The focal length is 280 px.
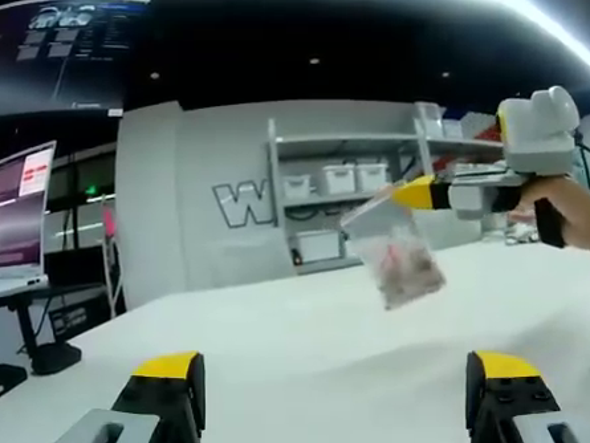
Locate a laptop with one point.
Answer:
(8, 214)

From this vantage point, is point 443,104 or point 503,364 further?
point 443,104

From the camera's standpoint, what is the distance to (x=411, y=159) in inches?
129.18

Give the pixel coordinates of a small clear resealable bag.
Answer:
(398, 264)

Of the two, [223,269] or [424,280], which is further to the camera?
[223,269]

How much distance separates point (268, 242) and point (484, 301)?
1234mm

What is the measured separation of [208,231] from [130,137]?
1408 mm

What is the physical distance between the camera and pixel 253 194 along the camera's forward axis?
292.4 cm

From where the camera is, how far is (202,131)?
2.890 meters

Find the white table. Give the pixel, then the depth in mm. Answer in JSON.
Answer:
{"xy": [302, 353], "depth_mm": 319}

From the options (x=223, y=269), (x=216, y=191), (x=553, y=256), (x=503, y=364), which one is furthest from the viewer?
(x=216, y=191)

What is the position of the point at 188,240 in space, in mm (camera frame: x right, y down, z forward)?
(-1083, 183, 2721)

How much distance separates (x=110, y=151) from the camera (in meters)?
3.059

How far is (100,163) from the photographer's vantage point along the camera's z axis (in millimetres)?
3019

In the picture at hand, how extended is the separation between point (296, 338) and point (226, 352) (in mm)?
103

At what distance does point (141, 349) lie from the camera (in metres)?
0.377

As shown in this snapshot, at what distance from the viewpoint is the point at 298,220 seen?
2974 mm

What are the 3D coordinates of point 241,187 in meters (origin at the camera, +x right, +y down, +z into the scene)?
(-0.559, -0.353, 2.909)

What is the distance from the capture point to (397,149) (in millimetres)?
2982

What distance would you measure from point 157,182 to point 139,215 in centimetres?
37.7
